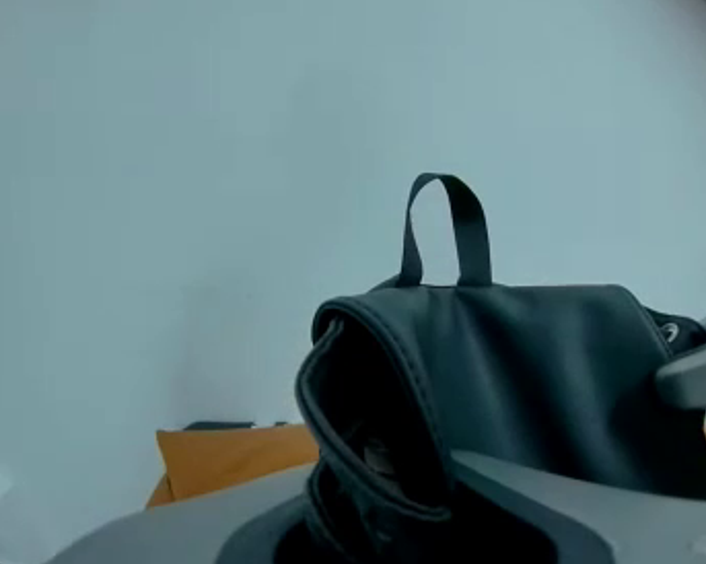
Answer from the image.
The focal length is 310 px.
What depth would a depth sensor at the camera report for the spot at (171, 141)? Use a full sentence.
From where the picture was taken, the spot at (171, 141) is about 23in away.

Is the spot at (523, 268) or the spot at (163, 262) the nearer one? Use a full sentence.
Of the spot at (523, 268) and the spot at (163, 262), the shallower in depth is the spot at (163, 262).

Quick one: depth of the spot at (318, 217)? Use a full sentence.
The image puts the spot at (318, 217) at a depth of 26in.

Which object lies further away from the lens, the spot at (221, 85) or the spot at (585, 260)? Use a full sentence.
Between the spot at (221, 85) and the spot at (585, 260), the object deeper in the scene is the spot at (585, 260).

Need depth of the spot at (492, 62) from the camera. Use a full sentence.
The distance from the camera to the spot at (492, 62) is 26in.

